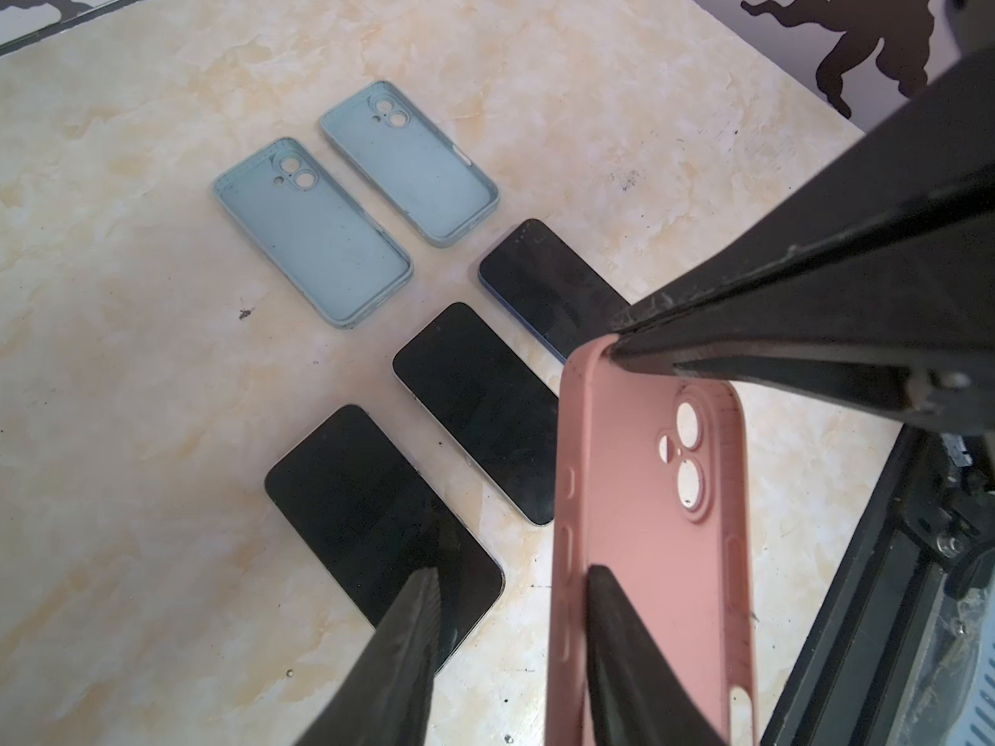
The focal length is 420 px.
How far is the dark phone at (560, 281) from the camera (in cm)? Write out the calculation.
Real size ≈ 6.9 cm
Edge pixels: (522, 320), (582, 259)
Size in the image = √((582 - 522)² + (320 - 259)²) = 86 px
Depth = focal length × real size / size in the image = 420 × 6.9 / 86 = 33.7 cm
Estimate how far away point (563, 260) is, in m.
0.33
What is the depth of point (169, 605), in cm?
22.8
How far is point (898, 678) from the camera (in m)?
0.27
